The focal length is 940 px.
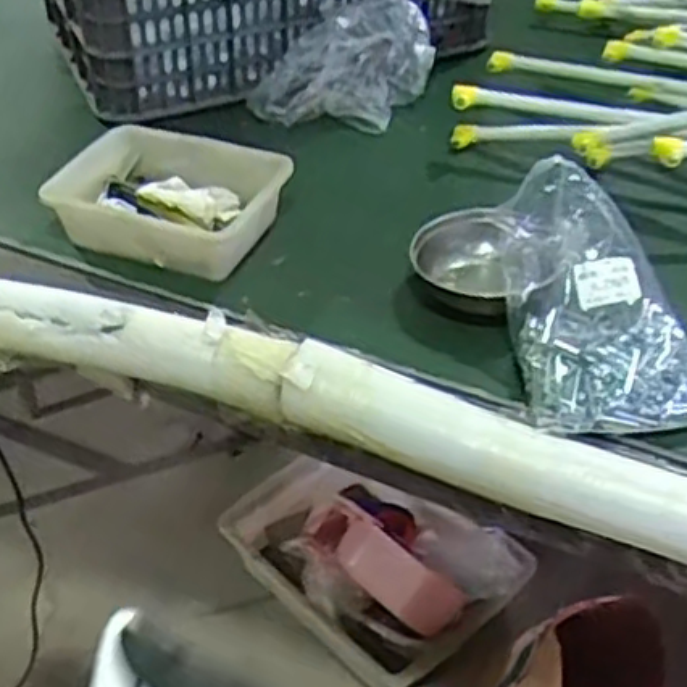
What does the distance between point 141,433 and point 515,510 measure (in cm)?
128.2

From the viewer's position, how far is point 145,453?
6.681 ft

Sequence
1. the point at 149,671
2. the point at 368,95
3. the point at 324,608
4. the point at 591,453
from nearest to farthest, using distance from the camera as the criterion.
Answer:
the point at 149,671 < the point at 591,453 < the point at 368,95 < the point at 324,608

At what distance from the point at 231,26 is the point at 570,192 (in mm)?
537

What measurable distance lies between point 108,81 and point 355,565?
0.90m

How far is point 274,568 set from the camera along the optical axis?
1.64 metres

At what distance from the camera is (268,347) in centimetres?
89.3

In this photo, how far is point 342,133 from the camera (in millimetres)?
1240

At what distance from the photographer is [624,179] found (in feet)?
3.89

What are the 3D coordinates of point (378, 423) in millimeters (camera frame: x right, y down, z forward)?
(31, 72, 851)

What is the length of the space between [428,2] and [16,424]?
1290 mm

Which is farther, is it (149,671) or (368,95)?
(368,95)

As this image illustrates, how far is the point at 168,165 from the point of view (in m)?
1.09

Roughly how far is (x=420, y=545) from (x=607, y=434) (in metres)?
0.99

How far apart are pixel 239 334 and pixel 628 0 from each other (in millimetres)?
918

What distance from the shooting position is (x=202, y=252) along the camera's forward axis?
3.239 feet

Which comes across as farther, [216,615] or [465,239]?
[216,615]

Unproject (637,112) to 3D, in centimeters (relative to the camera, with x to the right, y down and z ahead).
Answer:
(34.6, -27.3, 115.1)

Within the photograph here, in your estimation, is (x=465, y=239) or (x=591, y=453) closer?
(x=591, y=453)

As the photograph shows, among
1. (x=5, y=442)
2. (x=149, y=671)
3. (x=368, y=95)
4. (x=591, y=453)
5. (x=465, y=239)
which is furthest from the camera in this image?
(x=5, y=442)

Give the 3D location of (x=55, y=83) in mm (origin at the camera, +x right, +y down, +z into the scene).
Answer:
(-418, -378, 1355)

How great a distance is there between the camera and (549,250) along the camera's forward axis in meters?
0.94

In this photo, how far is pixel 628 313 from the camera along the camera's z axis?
894 millimetres
